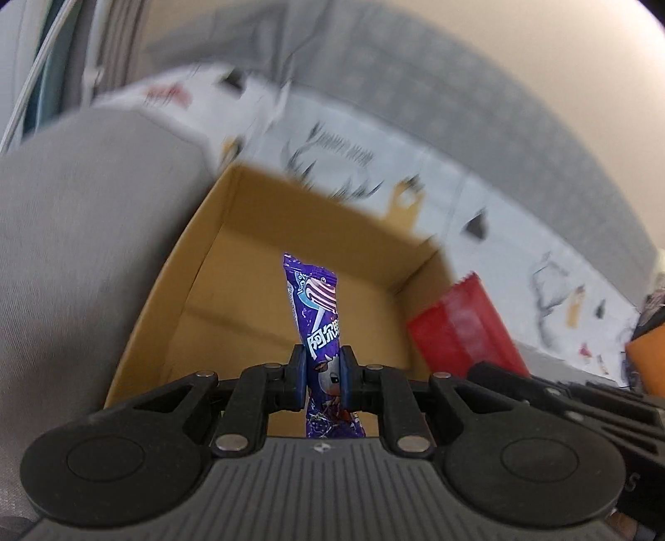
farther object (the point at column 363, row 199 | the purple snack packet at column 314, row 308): the point at column 363, row 199
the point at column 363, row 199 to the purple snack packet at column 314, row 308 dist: 44 centimeters
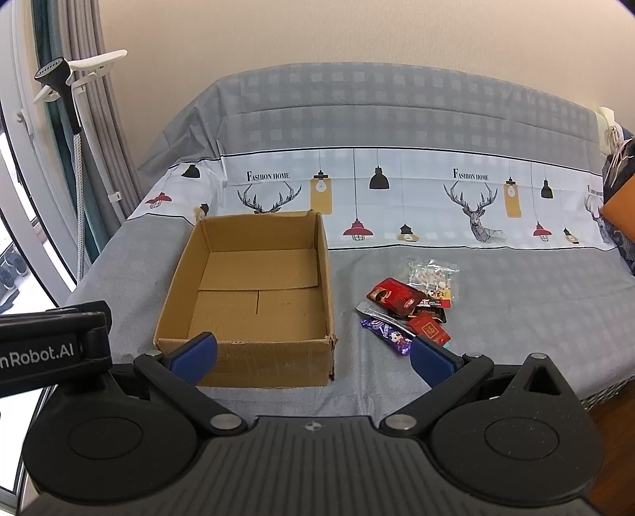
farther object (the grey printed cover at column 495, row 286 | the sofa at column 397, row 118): the sofa
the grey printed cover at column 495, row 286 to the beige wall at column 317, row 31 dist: 92 centimeters
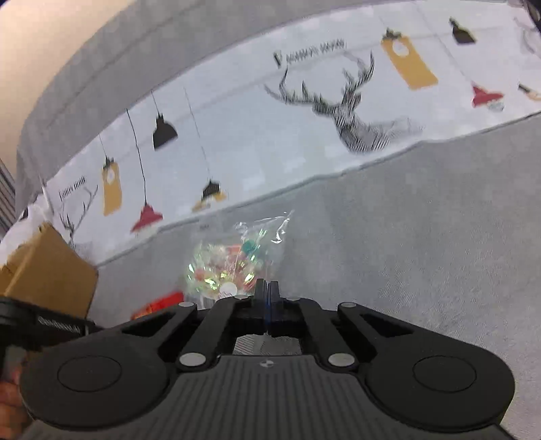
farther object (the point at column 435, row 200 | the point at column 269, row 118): the point at column 269, row 118
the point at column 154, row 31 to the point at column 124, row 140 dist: 24 centimeters
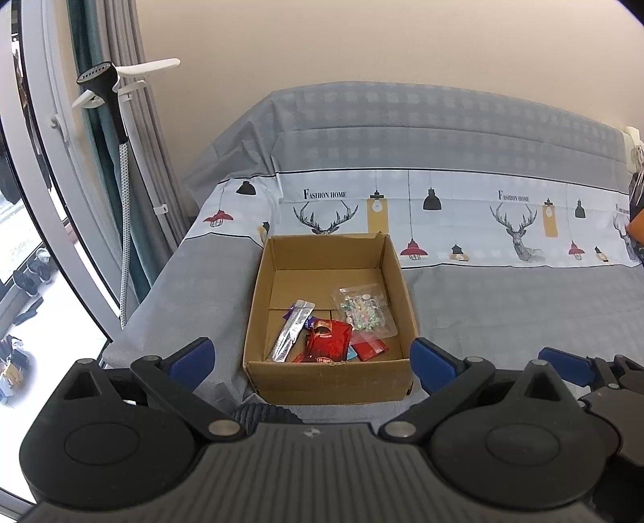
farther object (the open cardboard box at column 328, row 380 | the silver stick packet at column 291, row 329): the silver stick packet
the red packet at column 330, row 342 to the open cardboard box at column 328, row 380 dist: 10 centimeters
